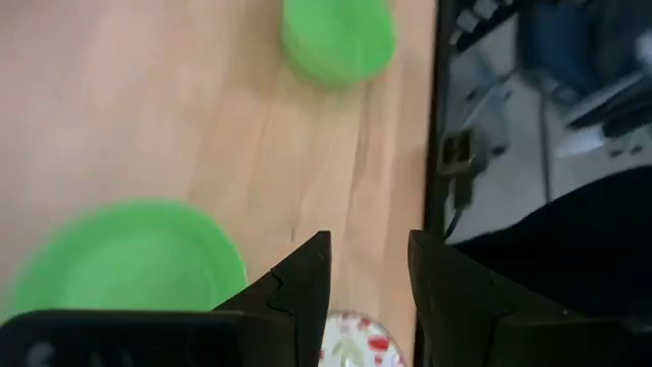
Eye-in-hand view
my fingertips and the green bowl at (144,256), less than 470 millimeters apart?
yes

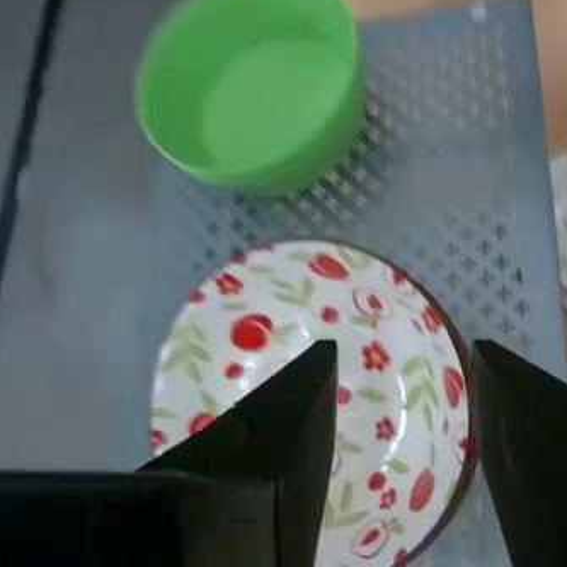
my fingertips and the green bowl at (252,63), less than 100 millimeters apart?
no

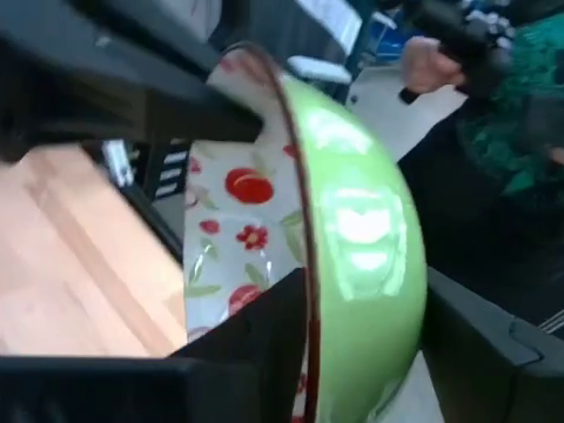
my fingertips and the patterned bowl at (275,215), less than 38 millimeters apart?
no

